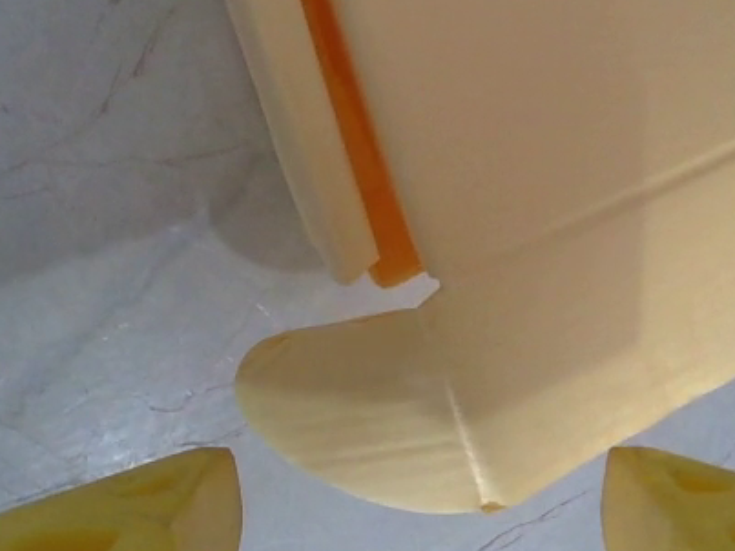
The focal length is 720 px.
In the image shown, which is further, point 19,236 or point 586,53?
point 19,236

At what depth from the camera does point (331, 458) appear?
105mm

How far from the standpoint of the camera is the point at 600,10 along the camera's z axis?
0.094 m

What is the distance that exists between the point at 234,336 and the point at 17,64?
62mm

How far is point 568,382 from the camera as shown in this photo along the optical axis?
10.4cm

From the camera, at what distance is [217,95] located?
13.0cm

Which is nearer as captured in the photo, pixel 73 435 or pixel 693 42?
pixel 693 42

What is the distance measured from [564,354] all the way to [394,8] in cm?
5.4

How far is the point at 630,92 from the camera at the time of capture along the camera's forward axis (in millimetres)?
98

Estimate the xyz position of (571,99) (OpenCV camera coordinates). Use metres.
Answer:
(0.028, -0.024, 0.095)

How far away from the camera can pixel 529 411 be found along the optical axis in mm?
103

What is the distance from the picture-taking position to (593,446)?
108 mm

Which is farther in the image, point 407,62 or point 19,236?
point 19,236

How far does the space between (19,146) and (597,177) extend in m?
0.094

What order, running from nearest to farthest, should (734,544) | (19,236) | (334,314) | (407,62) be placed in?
(734,544) → (407,62) → (19,236) → (334,314)

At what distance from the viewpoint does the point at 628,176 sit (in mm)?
100

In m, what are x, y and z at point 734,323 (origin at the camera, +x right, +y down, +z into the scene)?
(0.059, 0.008, 0.111)

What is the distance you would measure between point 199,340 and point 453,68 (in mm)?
79

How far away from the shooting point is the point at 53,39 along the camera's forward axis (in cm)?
11.9

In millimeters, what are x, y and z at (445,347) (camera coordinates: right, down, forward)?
(11, 10, 98)

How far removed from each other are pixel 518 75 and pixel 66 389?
9.9 cm

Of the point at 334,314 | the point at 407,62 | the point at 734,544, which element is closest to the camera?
the point at 734,544

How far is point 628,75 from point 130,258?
91 mm
